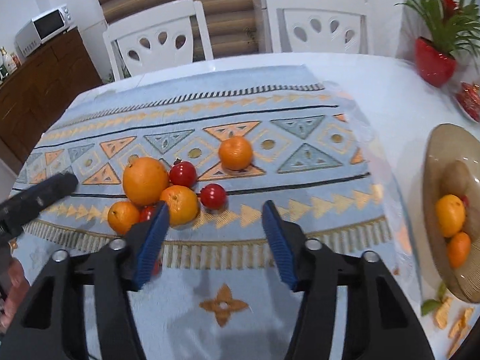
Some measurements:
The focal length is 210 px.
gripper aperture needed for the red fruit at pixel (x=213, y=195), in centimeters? I'd say 3.0 centimeters.
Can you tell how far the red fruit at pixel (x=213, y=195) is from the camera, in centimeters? About 21.8 centimeters from the camera.
